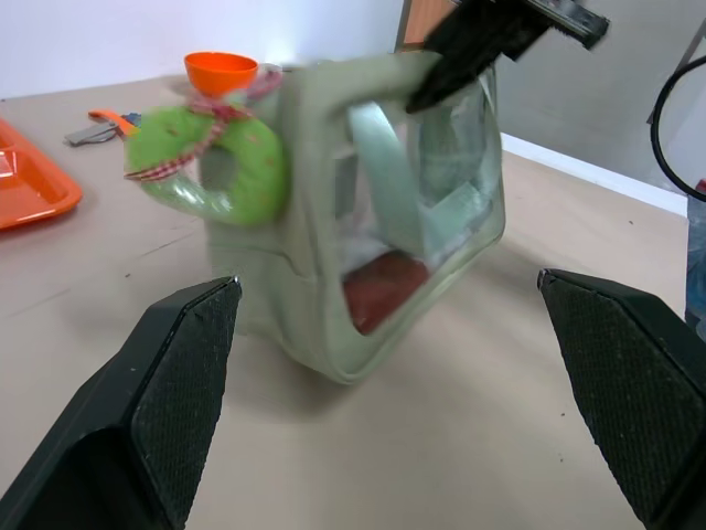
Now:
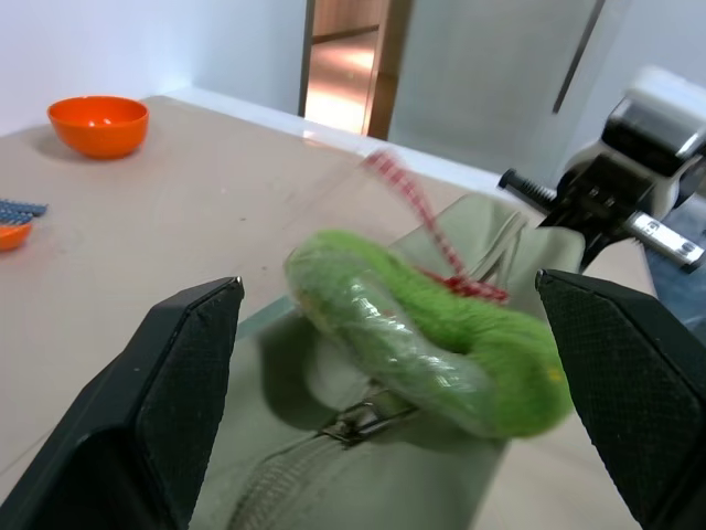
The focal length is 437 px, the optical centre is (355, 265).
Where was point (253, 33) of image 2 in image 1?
[354, 21]
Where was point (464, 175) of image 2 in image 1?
[529, 150]
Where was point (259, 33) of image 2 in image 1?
[360, 22]
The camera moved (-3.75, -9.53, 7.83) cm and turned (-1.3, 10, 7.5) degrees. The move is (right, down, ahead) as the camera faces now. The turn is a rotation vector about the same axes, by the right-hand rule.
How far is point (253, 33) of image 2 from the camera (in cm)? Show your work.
Match in image 1: (354, 21)
Lens distortion: small
Without the rotation = (354, 21) rotated by (1.3, -10, -7.5) degrees = (243, 10)
Shift in y = 10 - 33 = -23 px
Pixels from centre = 10 - 265 = -255 px
Depth = (focal length * move down - pixels from centre * move ahead) / shift = (437 * (-9.53) - (-255) * 7.83) / (-23) = (-4164.61 - (-1996.65)) / (-23) = -2167.96 / (-23) = 94.3 cm
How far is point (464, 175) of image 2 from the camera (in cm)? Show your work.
Match in image 1: (529, 150)
Lens distortion: small
Without the rotation = (529, 150) rotated by (1.3, -10, -7.5) degrees = (431, 129)
Shift in y = 129 - 175 = -46 px
Pixels from centre = 129 - 265 = -136 px
Depth = (focal length * move down - pixels from centre * move ahead) / shift = (437 * (-9.53) - (-136) * 7.83) / (-46) = (-4164.61 - (-1064.88)) / (-46) = -3099.73 / (-46) = 67.4 cm
